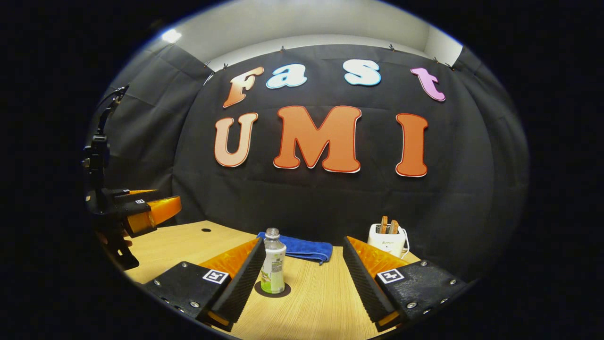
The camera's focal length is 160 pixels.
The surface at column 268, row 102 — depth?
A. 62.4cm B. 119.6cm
A. 62.4cm
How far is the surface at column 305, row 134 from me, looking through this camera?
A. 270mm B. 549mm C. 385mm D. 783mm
B. 549mm
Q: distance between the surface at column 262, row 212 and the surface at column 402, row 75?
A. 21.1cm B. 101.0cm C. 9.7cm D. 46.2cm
B. 101.0cm
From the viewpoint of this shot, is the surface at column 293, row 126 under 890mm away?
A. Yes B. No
A. Yes
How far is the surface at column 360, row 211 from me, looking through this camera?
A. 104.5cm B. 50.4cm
B. 50.4cm
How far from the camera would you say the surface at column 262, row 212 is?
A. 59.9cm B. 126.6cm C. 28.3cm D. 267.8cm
A. 59.9cm
